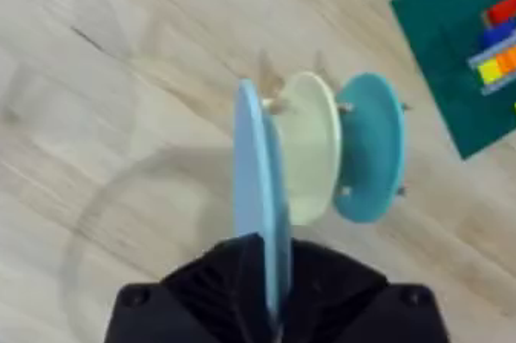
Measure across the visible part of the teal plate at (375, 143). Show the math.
Actual size ~ 10.8 cm
Edges: (368, 221), (372, 74)
Size in the image = sqrt((372 - 368)**2 + (221 - 74)**2) = 147 px
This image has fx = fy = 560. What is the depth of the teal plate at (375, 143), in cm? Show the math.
Distance from the camera = focal length * actual size / size in the image = 560 * 10.8 / 147 = 41.1 cm
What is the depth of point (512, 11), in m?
0.498
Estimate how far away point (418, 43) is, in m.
0.500
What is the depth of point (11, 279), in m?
0.442
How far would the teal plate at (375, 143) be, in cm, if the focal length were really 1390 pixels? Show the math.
Distance from the camera = focal length * actual size / size in the image = 1390 * 10.8 / 147 = 102.1 cm
